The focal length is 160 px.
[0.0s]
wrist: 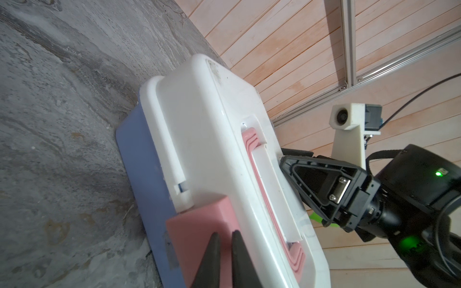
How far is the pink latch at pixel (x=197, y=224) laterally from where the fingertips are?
Left: 0.7 inches
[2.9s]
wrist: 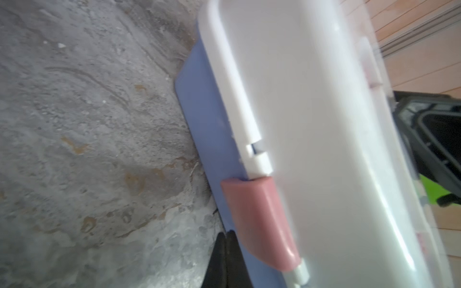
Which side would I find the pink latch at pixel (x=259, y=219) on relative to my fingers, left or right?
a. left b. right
b.
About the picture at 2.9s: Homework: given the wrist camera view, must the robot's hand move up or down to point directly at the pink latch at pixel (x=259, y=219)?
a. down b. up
b.
